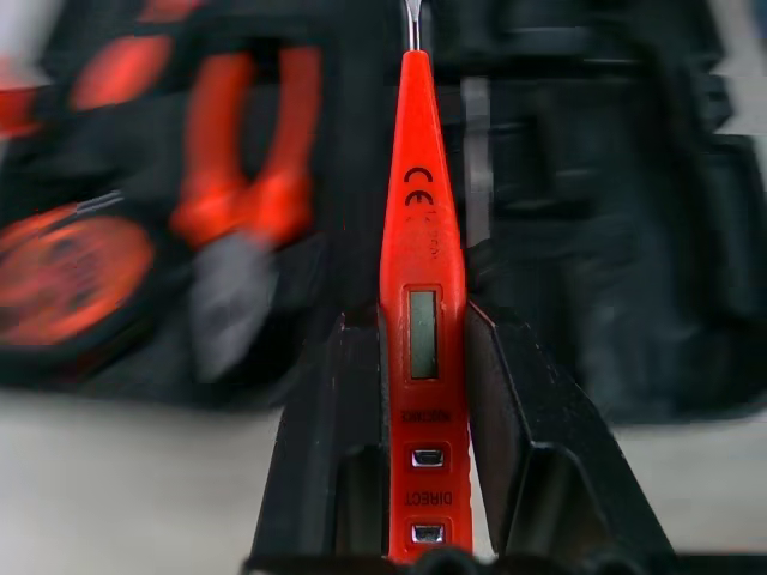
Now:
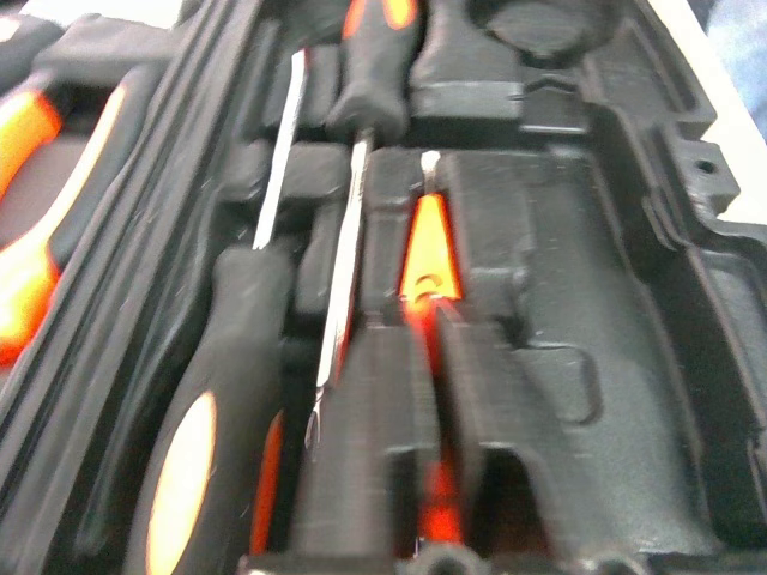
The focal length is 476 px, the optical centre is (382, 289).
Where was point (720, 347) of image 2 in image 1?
[709, 213]
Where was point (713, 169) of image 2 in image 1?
[717, 97]
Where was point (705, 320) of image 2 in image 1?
[701, 197]
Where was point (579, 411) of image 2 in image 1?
[623, 254]
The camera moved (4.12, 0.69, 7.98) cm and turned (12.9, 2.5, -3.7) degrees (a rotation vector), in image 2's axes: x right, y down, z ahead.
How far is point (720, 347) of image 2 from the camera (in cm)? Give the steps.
In image 1: (709, 213)
Lens distortion: small
Corrected for the turn = (709, 213) rotated by (-12.9, -2.5, 3.7) degrees = (678, 341)
Parallax in x = 678 - 720 = -42 px
Pixels from centre = 678 - 382 = 296 px
Depth = (focal length × move right - pixels from centre × move ahead) / parallax = (476 × 4.12 - 296 × 7.98) / (-42) = (1961.12 - 2362.08) / (-42) = -400.96 / (-42) = 9.5 cm
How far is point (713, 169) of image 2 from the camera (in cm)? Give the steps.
In image 1: (717, 97)
Lens distortion: small
Corrected for the turn = (717, 97) rotated by (-12.9, -2.5, 3.7) degrees = (677, 236)
Parallax in y = 236 - 169 = 67 px
Pixels from centre = 236 - 289 = -53 px
Depth = (focal length × move down - pixels from centre × move ahead) / parallax = (476 × 0.69 - (-53) × 7.98) / 67 = (328.44 - (-422.94)) / 67 = 751.38 / 67 = 11.2 cm
